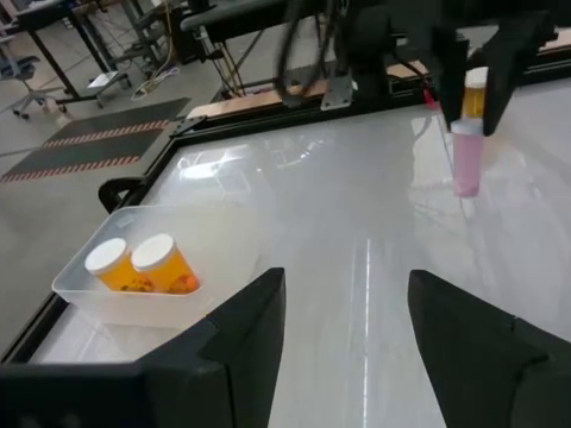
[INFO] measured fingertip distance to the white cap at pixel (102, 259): 0.37 metres
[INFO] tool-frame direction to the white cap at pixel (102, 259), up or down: down
